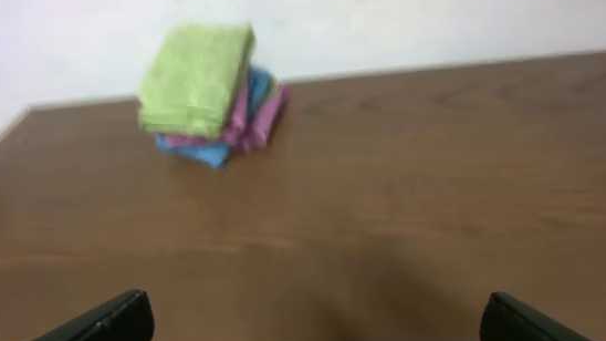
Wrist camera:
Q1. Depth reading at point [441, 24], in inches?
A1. 22.7 inches

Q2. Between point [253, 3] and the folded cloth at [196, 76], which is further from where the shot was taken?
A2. point [253, 3]

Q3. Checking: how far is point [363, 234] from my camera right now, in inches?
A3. 14.5 inches

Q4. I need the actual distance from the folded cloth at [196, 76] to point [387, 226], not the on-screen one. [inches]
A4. 10.8 inches

